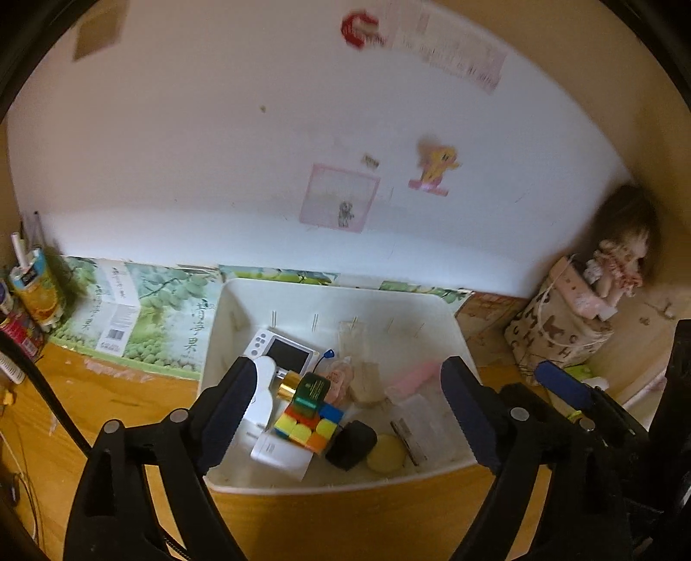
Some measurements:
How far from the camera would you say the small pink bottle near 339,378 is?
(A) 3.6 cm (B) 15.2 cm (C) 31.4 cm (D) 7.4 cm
(C) 31.4 cm
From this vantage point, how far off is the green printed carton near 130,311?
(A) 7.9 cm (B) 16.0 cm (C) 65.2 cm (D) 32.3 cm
(D) 32.3 cm
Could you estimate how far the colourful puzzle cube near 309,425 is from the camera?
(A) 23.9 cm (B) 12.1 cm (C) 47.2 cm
(A) 23.9 cm
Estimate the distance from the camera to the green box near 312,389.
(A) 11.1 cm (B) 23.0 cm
(B) 23.0 cm
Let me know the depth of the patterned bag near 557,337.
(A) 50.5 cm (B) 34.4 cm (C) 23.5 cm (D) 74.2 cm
(B) 34.4 cm
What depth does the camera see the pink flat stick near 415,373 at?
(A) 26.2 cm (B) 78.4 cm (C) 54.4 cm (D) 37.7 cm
(D) 37.7 cm
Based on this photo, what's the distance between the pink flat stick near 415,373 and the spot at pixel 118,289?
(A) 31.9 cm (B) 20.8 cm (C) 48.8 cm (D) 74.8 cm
(C) 48.8 cm
